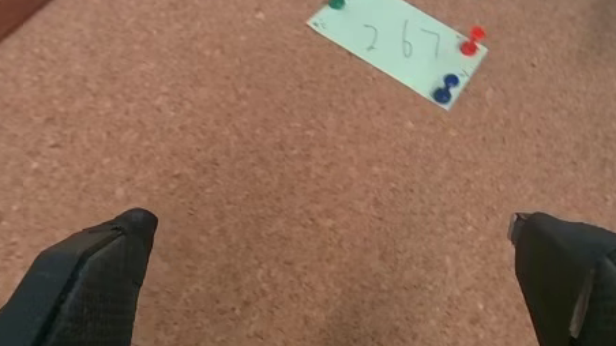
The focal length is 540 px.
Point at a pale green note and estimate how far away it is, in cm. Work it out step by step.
Position in the image: (380, 27)
Edges: (345, 5), (468, 80)
Apparent size = √((468 - 345)² + (80 - 5)²) = 144 px
True size ≈ 6.8 cm
Distance from the camera = focal length × true size / apparent size = 540 × 6.8 / 144 = 25.5 cm
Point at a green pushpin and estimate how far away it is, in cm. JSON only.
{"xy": [337, 0], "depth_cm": 25.5}
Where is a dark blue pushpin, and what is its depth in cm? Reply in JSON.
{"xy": [443, 96], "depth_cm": 23.6}
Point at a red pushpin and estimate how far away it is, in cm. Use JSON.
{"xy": [470, 46], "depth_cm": 25.1}
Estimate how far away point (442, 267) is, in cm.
19.2
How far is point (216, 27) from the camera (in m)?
0.237
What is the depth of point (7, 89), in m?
0.204
